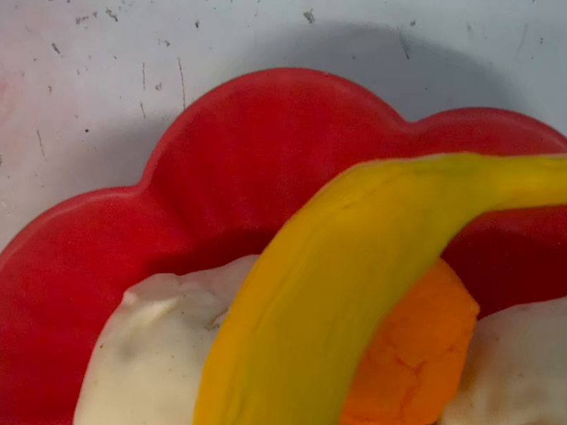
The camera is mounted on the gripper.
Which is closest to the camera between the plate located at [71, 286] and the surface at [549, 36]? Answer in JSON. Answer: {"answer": "plate located at [71, 286]"}
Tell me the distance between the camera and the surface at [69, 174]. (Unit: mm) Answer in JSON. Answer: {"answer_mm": 196}
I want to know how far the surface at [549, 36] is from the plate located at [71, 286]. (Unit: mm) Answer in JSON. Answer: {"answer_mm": 220}
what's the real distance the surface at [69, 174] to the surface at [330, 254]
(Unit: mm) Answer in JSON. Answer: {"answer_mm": 147}
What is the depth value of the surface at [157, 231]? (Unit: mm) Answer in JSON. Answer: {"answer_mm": 163}
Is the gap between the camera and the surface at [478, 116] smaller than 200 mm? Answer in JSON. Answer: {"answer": true}
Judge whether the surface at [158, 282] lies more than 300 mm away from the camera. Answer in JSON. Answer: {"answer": false}
